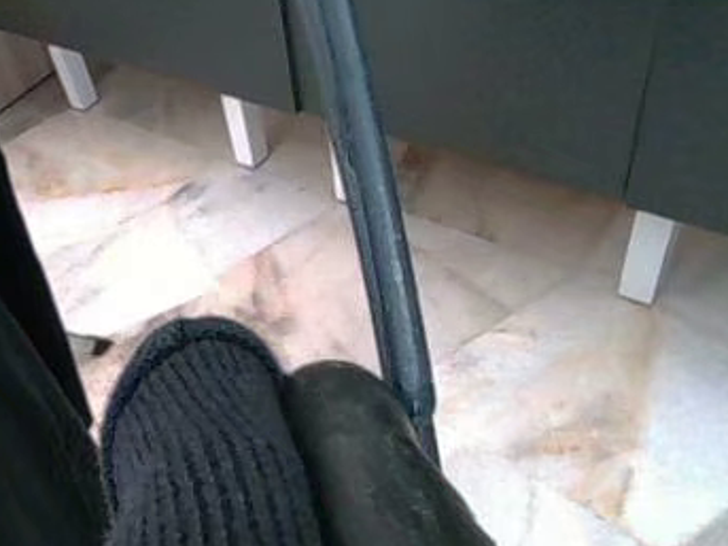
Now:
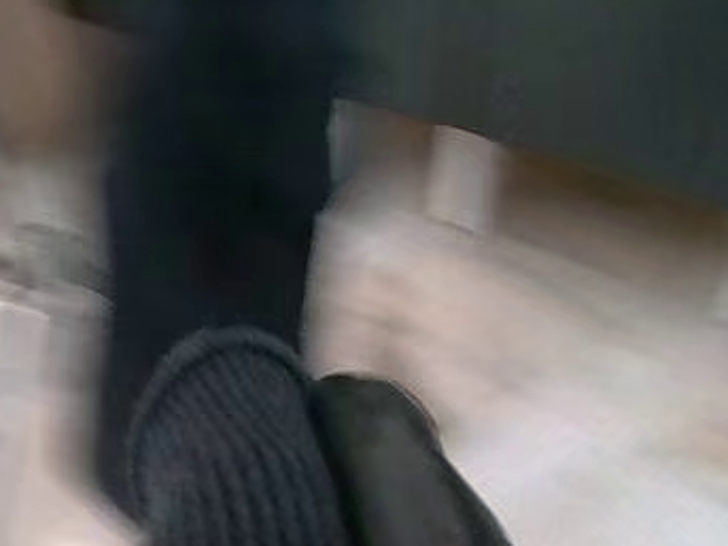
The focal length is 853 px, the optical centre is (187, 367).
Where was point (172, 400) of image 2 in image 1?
on the gripper
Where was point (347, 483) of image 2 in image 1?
on the gripper
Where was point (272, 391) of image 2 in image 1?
on the gripper
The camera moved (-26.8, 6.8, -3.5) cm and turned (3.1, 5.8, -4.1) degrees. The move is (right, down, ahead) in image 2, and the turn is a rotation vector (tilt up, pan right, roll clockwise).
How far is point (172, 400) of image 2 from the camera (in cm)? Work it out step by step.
Same point in image 1: it moves with the camera, so can't triangulate
Depth by eye: about 7.7 cm
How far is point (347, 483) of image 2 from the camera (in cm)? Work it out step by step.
Same point in image 1: it moves with the camera, so can't triangulate
Depth by eye: about 7.1 cm
